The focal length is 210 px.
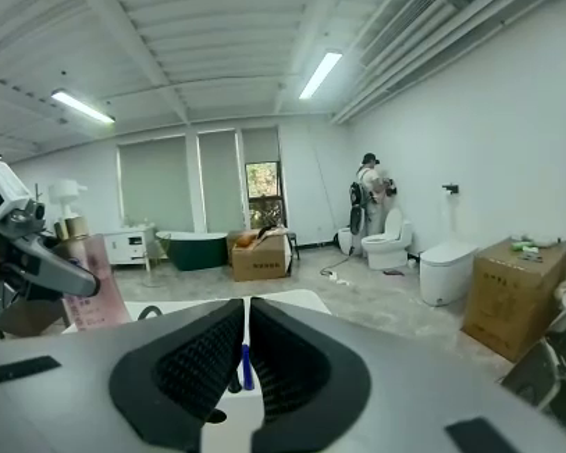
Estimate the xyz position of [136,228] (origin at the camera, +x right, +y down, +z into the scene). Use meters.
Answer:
(-2.642, 0.121, 3.303)

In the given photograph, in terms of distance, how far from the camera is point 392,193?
3.496 m

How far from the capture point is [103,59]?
1354 millimetres

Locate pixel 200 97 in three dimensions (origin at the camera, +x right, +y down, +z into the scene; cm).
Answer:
(-136.1, -217.9, 295.8)

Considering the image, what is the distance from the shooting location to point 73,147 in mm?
2946

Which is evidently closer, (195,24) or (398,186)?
(195,24)

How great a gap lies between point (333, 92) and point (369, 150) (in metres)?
1.338

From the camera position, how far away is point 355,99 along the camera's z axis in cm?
314.4

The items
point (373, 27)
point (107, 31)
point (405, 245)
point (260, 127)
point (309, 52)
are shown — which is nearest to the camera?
point (107, 31)

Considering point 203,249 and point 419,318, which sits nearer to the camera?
point 419,318

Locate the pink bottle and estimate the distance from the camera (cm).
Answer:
(89, 300), 16.8 cm

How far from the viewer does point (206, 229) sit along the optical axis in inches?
161.65

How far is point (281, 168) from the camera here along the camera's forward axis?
4321 mm

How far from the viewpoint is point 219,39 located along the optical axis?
1.692 meters

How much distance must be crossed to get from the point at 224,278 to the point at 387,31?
3.908 meters

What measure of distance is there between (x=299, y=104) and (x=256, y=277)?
3.355 meters

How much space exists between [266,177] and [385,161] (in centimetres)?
235.8

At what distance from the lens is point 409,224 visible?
3.038 metres
